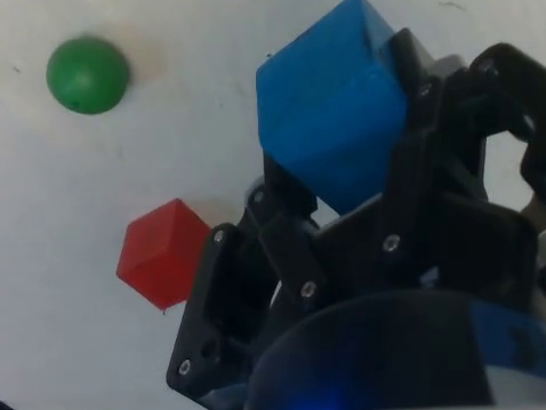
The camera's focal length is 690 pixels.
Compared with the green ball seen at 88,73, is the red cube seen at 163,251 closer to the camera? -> No
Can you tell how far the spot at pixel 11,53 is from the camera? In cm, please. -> 41.2 cm or so.
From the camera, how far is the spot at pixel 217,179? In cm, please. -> It's 48.1 cm away.
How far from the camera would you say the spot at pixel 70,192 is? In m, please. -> It's about 0.493 m away.
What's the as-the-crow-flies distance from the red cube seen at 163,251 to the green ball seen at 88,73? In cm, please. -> approx 13.5 cm
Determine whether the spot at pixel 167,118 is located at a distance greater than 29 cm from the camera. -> Yes
